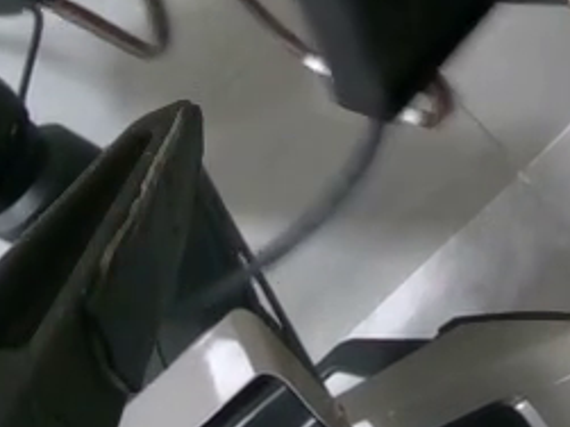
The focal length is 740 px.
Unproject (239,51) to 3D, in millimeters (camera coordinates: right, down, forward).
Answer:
(-37, -140, 651)

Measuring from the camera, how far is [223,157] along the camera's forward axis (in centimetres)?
73.2

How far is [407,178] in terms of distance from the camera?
2.642 ft

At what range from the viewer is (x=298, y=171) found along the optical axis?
76.3 cm

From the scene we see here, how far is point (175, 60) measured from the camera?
64.9cm

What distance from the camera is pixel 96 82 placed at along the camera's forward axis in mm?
649

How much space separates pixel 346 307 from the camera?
0.94 m

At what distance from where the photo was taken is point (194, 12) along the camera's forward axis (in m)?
0.62

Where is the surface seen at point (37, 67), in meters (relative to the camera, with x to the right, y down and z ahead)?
(-0.192, -0.118, 0.633)

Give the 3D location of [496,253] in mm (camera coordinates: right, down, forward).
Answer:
(264, 51, 915)

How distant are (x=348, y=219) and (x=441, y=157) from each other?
12.3 centimetres

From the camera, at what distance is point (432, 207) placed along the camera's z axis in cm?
84.7

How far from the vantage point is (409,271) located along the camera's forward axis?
921 millimetres
